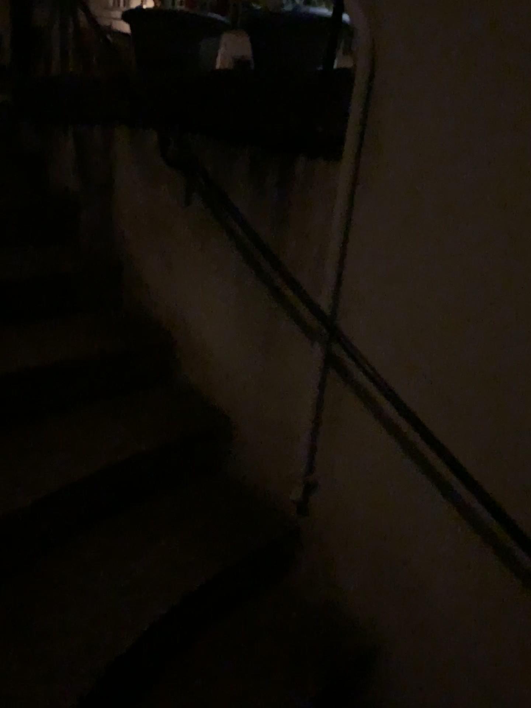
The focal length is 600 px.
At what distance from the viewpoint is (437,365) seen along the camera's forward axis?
1292 millimetres

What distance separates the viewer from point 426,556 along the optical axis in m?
1.39

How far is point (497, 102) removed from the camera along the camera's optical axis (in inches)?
43.5

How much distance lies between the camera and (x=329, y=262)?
146 centimetres

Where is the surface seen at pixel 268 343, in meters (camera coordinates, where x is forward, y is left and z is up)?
(1.69, -0.01, 0.01)

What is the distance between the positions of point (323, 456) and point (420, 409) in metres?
0.35

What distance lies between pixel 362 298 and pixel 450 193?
321mm

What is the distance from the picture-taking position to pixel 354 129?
4.38ft

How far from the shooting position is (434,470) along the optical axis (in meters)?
1.33

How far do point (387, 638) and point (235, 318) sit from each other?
0.96 meters

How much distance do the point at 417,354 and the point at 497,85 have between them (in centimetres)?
55

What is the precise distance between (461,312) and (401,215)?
0.25 meters

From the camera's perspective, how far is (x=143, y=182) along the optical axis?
200 cm

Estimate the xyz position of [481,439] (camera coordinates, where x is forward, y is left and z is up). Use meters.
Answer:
(1.25, -0.45, -0.20)

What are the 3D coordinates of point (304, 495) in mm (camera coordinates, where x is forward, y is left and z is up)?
(1672, -112, -418)

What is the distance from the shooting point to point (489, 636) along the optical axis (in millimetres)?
1301

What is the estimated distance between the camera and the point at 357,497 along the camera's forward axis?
153 centimetres
